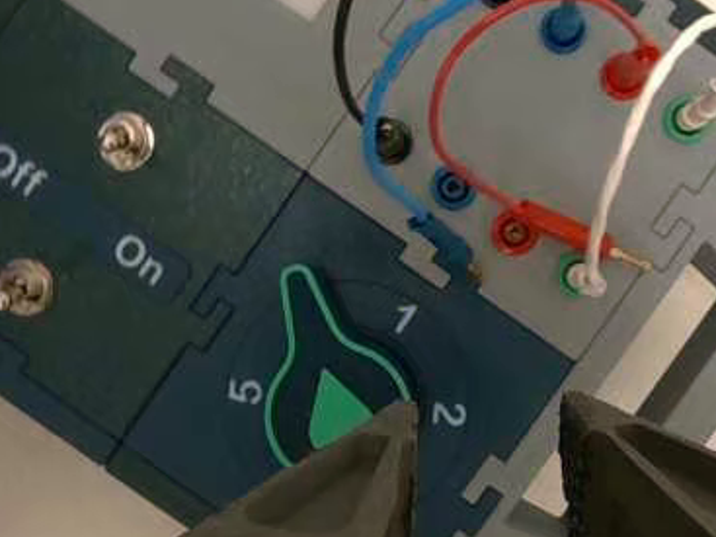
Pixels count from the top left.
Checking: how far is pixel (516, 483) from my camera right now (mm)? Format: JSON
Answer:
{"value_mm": 247}
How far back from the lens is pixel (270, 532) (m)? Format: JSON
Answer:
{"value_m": 0.086}
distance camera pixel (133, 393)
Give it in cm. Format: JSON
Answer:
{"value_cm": 25.8}
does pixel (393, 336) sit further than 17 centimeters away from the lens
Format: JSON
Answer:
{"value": true}
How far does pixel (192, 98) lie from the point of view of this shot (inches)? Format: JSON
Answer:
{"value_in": 10.0}
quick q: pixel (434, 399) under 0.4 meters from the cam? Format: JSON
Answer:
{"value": true}
